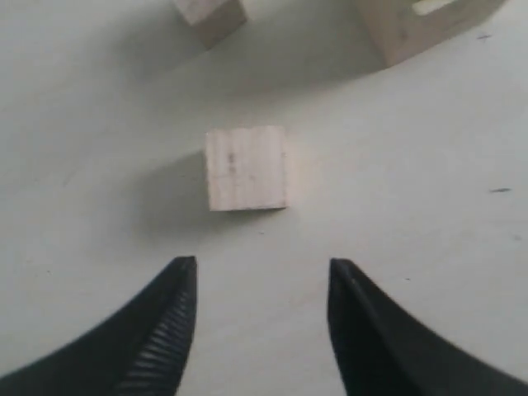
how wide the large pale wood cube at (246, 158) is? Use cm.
4.7
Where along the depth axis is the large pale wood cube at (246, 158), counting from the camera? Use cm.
24.3
